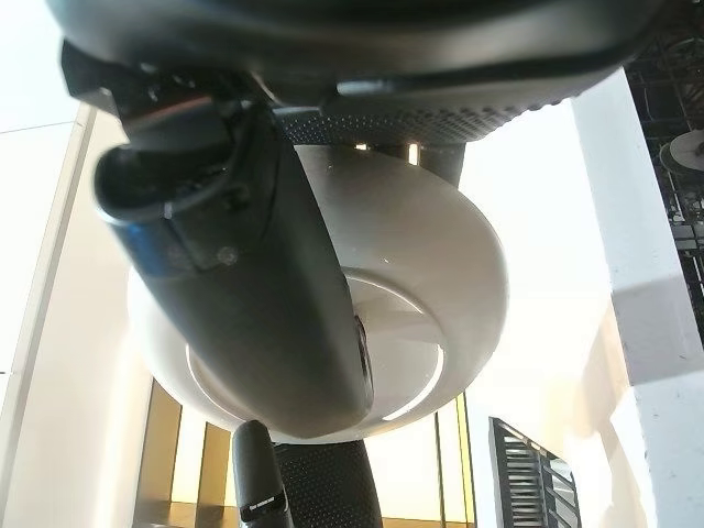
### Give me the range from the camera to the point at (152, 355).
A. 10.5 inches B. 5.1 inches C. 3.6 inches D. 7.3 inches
B

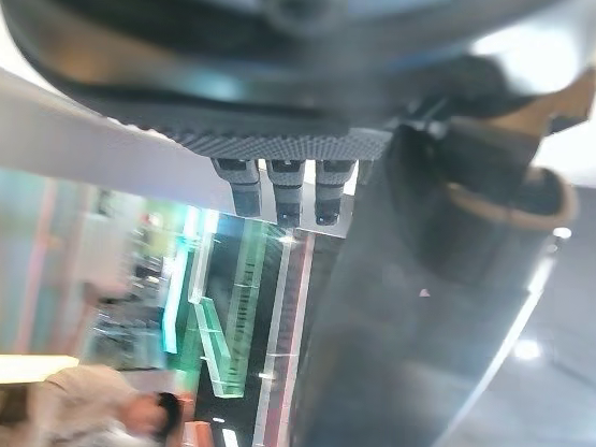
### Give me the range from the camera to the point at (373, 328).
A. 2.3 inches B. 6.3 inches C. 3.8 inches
A

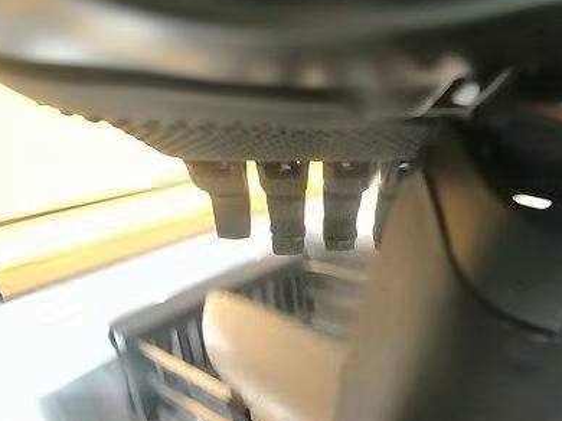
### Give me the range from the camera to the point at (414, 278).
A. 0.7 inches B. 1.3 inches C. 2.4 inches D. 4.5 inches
C

